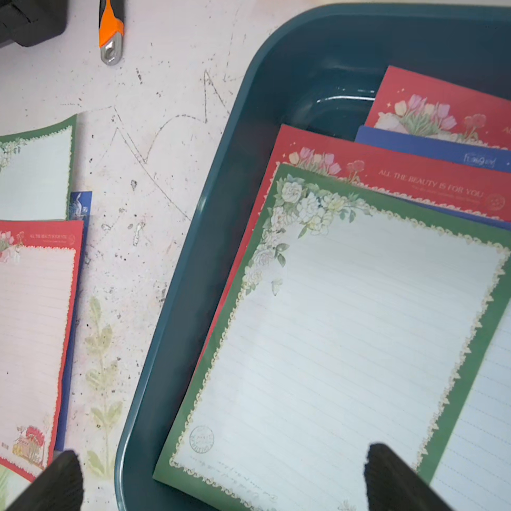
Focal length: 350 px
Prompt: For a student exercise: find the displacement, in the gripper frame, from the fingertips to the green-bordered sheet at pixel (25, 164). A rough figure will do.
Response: Roughly 23 centimeters to the left, 0 centimeters up and 36 centimeters forward.

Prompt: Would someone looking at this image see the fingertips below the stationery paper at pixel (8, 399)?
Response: Yes.

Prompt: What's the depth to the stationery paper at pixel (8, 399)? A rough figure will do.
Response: The camera is 38 centimeters from the stationery paper at pixel (8, 399).

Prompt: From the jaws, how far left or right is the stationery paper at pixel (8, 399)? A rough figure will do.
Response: About 23 centimeters to the left.

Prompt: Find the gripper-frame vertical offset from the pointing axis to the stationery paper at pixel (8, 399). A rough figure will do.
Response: The gripper's vertical error to the stationery paper at pixel (8, 399), expressed in its own frame, is 20 centimeters down.

